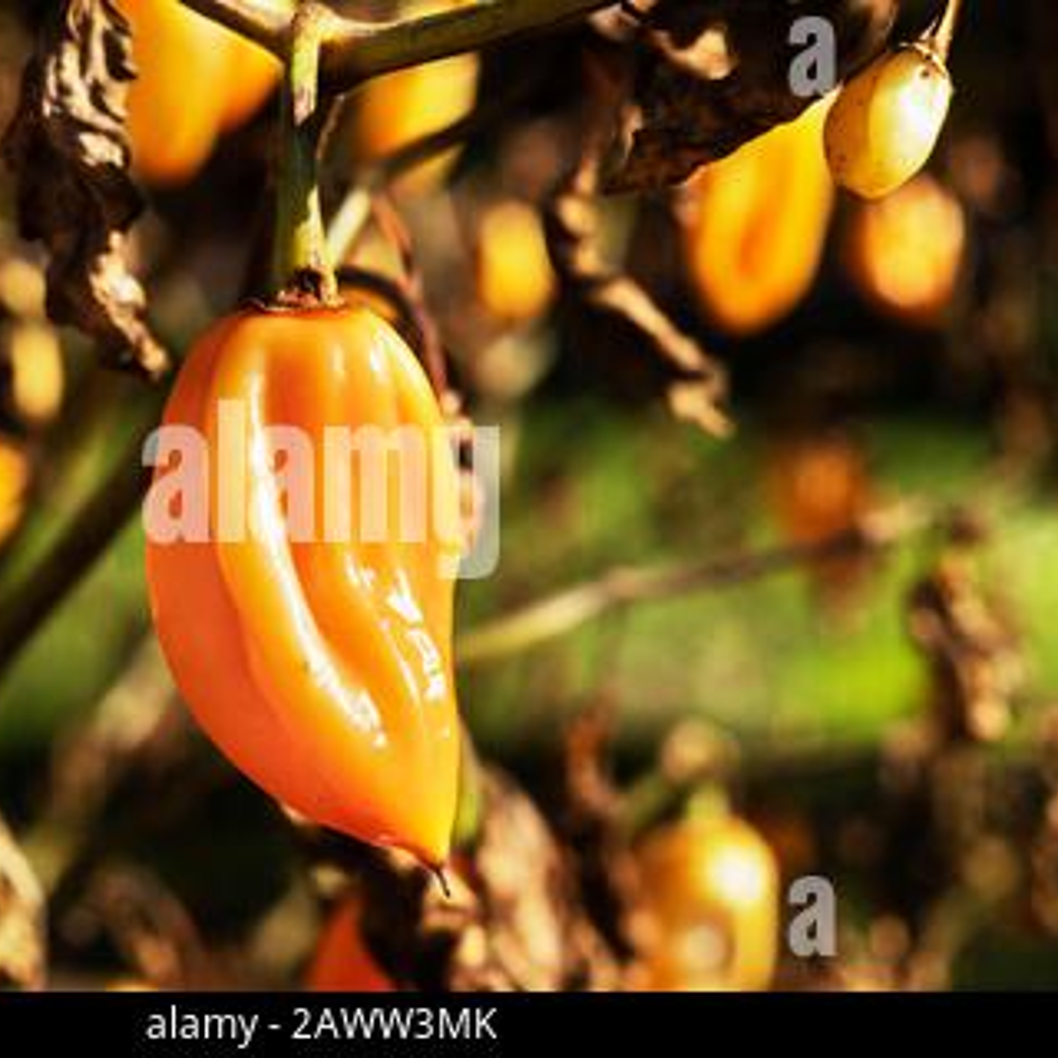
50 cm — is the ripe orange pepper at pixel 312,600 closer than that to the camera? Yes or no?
yes

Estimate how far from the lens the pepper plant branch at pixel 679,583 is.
about 50.8 cm

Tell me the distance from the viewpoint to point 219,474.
about 33.6 cm

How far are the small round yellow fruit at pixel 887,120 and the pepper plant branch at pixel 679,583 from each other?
about 17.6 cm

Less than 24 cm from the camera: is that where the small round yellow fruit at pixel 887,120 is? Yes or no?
no

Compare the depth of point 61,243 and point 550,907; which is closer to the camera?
point 61,243

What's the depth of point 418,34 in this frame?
about 33.6 cm

